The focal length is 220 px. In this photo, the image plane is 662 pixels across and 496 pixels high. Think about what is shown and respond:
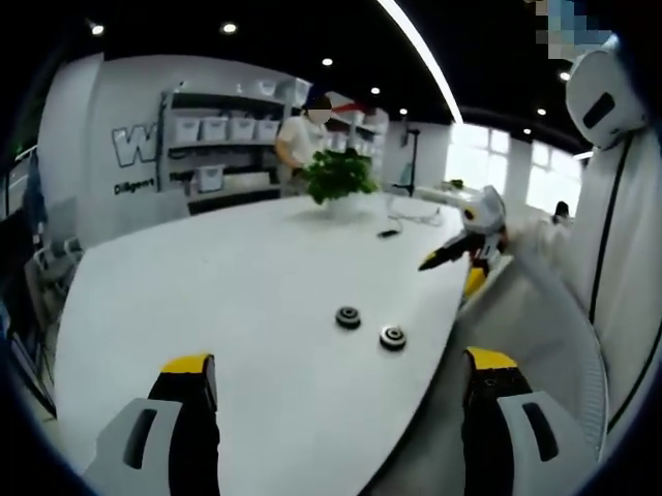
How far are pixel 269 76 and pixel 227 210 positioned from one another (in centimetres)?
272.1

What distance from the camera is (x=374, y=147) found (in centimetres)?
407.2

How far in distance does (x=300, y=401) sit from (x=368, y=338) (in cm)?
15.5

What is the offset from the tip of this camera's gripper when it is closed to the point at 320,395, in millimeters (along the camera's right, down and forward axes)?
(-23, 118, 117)

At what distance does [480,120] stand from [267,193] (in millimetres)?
4830

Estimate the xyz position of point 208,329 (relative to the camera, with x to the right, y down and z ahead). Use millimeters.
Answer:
(-214, 128, 309)

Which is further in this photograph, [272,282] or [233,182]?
[233,182]

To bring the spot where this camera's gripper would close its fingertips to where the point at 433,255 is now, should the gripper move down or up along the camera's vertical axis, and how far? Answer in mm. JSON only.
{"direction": "up", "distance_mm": 54}

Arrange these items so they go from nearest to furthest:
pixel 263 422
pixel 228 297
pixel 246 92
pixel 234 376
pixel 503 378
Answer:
1. pixel 503 378
2. pixel 263 422
3. pixel 234 376
4. pixel 228 297
5. pixel 246 92

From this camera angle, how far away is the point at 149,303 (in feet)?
1.08

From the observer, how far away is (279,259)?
571 millimetres

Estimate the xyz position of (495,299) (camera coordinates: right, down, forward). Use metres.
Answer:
(0.279, 0.080, 0.303)

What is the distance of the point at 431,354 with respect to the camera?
297 mm

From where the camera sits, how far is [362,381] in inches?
10.05

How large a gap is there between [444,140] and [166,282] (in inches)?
217.68

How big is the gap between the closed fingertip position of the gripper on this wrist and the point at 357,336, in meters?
0.24

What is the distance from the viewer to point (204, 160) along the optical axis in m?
2.15

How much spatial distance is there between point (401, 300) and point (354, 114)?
3596mm

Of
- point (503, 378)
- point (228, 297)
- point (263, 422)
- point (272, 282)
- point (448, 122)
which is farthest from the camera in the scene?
point (448, 122)

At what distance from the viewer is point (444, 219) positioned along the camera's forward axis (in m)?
1.21

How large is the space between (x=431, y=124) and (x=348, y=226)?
501.1cm

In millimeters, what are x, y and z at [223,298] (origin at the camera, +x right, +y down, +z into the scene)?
(-225, 90, 395)

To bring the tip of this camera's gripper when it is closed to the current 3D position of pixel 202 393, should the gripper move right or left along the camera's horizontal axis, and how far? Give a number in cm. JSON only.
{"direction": "left", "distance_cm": 5.7}

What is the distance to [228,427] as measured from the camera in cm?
16.8

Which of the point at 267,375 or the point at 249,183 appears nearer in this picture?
the point at 267,375

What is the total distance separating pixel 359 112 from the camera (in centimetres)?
317.5

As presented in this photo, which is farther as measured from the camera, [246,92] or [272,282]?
[246,92]
